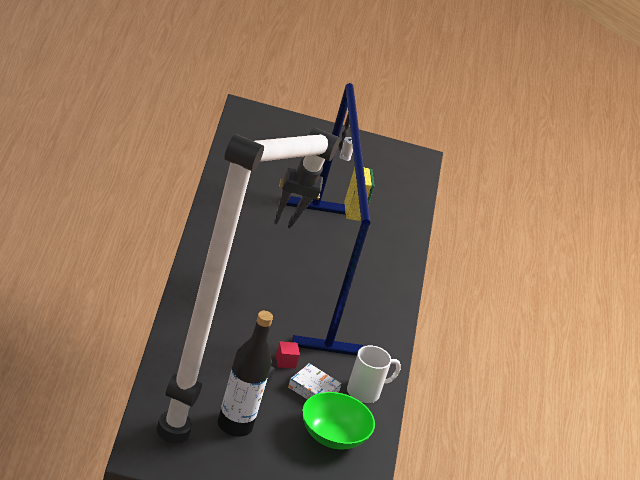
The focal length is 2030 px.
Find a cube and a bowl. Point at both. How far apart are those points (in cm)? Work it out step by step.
Cube: pixel (287, 355), depth ≈ 441.8 cm
Bowl: pixel (338, 420), depth ≈ 433.4 cm
Gap across the image ≈ 17.3 cm
Depth gap = 441.8 - 433.4 = 8.4 cm
Distance = sqrt(gap across the image^2 + depth gap^2) = sqrt(17.3^2 + 8.4^2) = 19.2 cm
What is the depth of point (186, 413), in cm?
414.5
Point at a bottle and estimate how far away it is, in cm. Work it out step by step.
Position in the image: (247, 381)
Edges: (232, 368), (266, 378)
Apparent span = sqrt((266 - 232)^2 + (378 - 368)^2) = 35 px
Physical span ≈ 7.1 cm
Depth = focal length * physical span / apparent span = 2030 * 7.1 / 35 = 411.8 cm
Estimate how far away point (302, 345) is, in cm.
450.0
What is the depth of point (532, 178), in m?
6.96
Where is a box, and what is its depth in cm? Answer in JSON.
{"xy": [313, 382], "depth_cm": 438.0}
